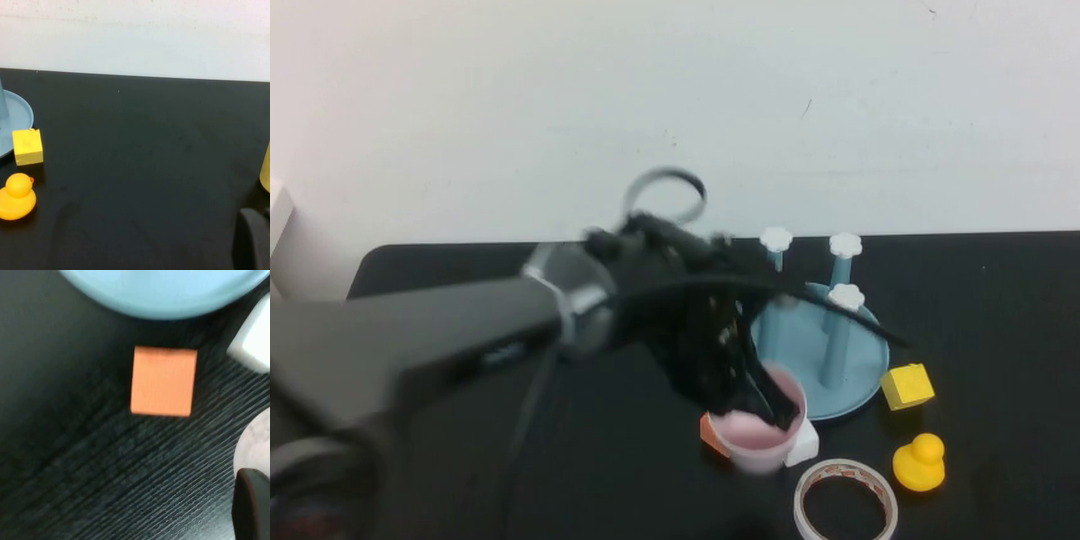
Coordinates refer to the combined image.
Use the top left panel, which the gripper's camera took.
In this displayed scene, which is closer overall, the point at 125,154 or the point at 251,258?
the point at 251,258

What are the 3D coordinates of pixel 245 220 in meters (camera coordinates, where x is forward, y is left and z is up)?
(0.105, -0.033, -0.026)

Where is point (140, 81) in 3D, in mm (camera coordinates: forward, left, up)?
(519, -9, 81)

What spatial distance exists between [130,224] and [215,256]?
0.272 feet

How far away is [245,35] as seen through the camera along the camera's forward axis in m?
0.51

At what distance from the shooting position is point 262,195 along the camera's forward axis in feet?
1.25

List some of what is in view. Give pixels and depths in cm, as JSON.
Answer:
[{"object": "stand", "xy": [8, 112], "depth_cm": 42.0}]

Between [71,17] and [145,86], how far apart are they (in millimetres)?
143

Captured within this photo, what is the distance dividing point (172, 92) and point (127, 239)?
0.846ft

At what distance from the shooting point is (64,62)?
510 millimetres

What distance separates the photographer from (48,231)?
0.31 meters

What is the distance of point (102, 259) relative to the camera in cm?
30.0

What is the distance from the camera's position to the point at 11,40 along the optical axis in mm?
483

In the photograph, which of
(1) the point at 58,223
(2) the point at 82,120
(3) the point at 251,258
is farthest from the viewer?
(2) the point at 82,120

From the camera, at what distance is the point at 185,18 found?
0.48 metres

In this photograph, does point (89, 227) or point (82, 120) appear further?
point (82, 120)

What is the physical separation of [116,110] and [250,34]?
0.748ft

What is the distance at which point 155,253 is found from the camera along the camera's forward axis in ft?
1.02
